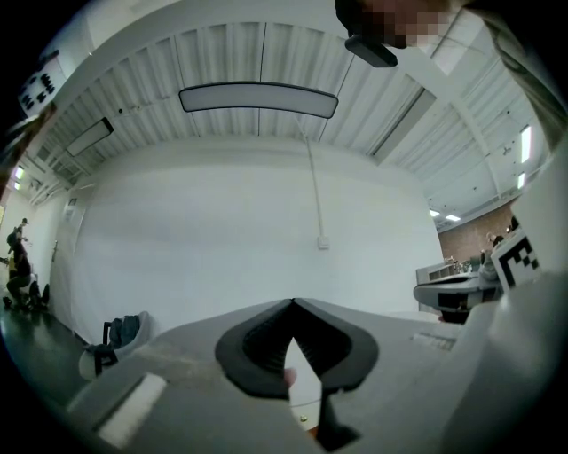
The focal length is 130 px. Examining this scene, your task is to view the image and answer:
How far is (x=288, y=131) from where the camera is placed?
1.266m

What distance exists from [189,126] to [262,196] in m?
1.212

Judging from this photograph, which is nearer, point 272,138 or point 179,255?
point 179,255

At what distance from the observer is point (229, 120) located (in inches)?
42.14

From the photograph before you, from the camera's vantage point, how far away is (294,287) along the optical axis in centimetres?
83.8

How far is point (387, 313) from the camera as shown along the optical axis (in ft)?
2.834

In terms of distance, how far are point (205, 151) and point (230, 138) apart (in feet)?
0.978

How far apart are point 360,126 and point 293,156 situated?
84.3 cm

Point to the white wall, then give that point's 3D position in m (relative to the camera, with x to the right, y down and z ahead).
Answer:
[223, 222], at (-0.466, -0.062, 0.905)

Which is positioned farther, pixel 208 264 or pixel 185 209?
pixel 185 209

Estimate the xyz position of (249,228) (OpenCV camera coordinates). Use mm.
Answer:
(-270, -17, 922)

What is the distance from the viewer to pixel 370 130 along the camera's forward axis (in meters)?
1.162

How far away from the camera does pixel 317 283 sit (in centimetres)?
86.9

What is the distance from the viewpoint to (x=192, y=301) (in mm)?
700

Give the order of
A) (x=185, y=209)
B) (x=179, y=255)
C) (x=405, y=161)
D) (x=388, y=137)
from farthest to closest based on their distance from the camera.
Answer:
(x=405, y=161)
(x=388, y=137)
(x=185, y=209)
(x=179, y=255)

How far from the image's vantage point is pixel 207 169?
1.031 metres

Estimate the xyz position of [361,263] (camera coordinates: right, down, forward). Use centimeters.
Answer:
(58.1, 26.3, 97.0)

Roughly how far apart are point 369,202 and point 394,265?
646mm
